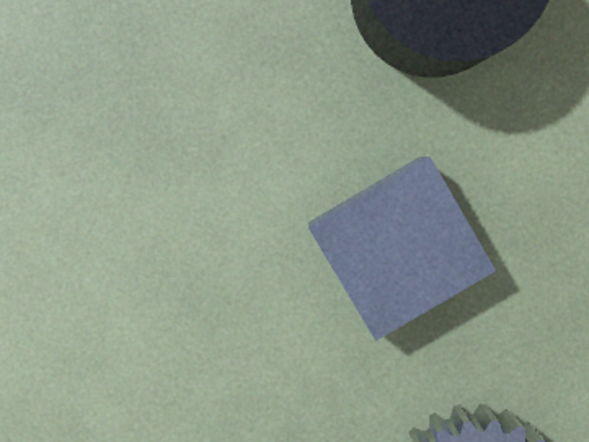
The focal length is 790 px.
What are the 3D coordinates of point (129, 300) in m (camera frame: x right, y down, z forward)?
(-0.037, 0.018, 0.179)

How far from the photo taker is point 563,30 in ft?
0.567

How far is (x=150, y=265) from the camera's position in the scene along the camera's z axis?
178mm

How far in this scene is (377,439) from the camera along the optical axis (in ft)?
0.592

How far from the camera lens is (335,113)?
0.175 metres

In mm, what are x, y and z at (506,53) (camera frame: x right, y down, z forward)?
(47, -37, 173)

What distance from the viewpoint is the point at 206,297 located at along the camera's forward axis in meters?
0.178

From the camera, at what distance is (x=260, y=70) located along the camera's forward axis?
0.174 m

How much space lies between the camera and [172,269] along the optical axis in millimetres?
178

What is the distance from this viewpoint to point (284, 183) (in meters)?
0.176

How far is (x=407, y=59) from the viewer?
0.513 feet
